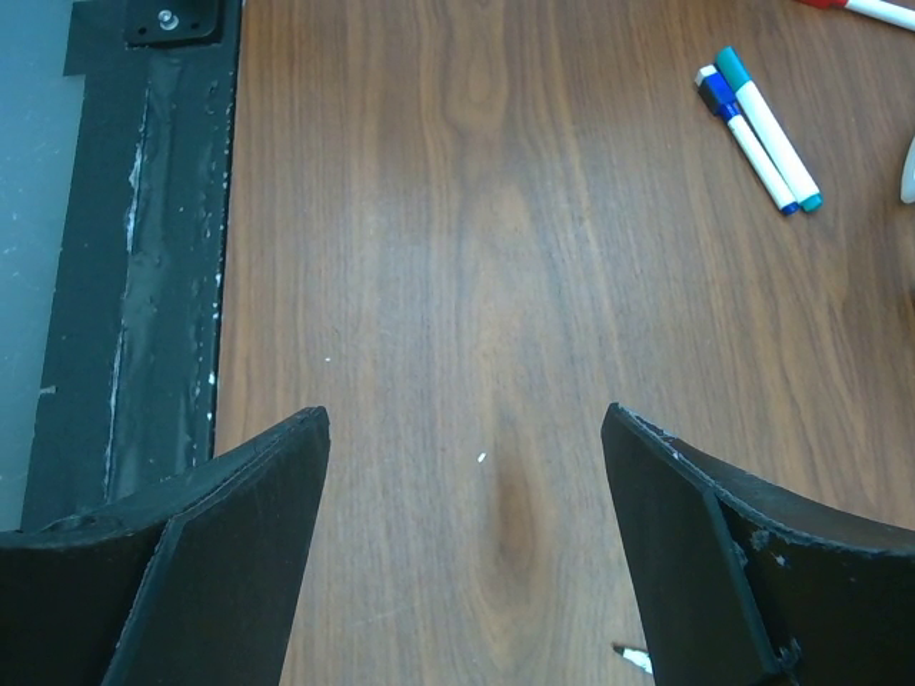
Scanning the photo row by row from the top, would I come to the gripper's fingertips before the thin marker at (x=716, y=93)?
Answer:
no
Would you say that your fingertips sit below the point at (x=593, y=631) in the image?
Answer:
no
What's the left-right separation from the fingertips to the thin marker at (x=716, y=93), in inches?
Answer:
6.3 in to the right
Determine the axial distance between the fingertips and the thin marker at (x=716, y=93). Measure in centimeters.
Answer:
27.3 cm
